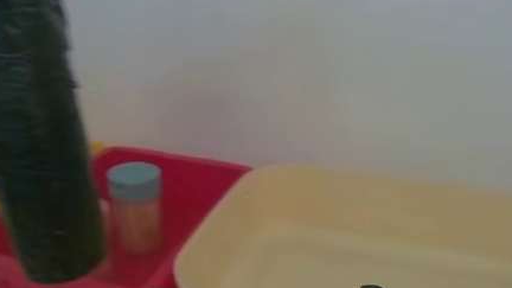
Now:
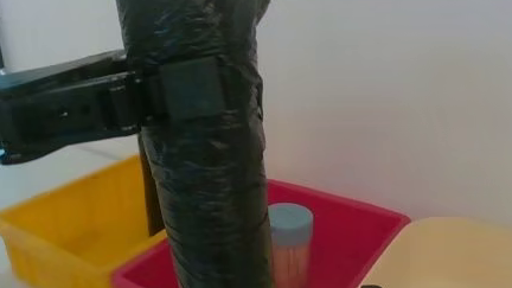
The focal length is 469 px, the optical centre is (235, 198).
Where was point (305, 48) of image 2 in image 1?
[142, 12]
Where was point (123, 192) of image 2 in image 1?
out of view
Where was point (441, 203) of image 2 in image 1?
[278, 155]
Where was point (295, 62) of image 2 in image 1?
[134, 27]
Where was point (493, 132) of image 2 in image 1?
[315, 85]
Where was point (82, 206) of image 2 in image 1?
out of view
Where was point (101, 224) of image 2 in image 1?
out of view
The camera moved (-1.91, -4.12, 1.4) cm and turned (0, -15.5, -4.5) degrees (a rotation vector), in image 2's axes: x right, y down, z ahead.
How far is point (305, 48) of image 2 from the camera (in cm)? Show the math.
Match in image 1: (142, 12)
Lens distortion: small
Corrected for the turn = (142, 12) rotated by (0, 15.5, 4.5) degrees = (285, 13)
Disparity in y = 13 − 48 = -35 px
Pixels from centre = 13 − 198 = -185 px
Depth = (focal length × move down − pixels from centre × move ahead) / disparity = (469 × (-4.12) − (-185) × 1.4) / (-35) = (-1932.28 − (-259)) / (-35) = -1673.28 / (-35) = 47.8 cm
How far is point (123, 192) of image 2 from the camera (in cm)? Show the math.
Match in image 1: out of view, so can't triangulate
Depth by eye ≈ 54.8 cm
